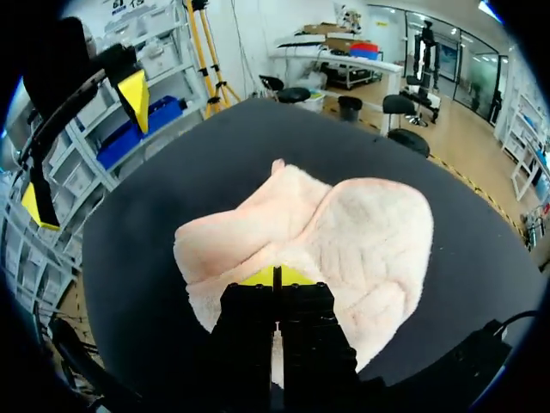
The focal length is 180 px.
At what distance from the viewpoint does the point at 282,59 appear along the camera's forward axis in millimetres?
1968

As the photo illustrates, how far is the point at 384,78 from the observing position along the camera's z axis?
2.831 m

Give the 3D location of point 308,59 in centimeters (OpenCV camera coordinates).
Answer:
(29.6, -147.0, 140.5)

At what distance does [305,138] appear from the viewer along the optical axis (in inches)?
12.69

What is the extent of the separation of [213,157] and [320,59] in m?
1.711

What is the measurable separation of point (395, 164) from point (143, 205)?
18.39 inches

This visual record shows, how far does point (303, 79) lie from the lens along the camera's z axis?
2214 millimetres

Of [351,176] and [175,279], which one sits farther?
[351,176]

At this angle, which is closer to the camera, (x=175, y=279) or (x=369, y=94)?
(x=175, y=279)

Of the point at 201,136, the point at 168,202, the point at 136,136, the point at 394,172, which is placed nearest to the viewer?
the point at 394,172

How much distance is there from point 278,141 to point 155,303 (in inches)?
13.15

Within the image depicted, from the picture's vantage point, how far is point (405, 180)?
0.742 feet

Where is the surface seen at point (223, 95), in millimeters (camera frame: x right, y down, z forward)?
(-597, -1155, 1613)

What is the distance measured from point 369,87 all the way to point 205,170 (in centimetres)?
339.0

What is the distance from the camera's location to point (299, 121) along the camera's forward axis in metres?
0.367

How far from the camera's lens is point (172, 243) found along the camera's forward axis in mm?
221

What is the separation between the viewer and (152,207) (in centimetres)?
27.5
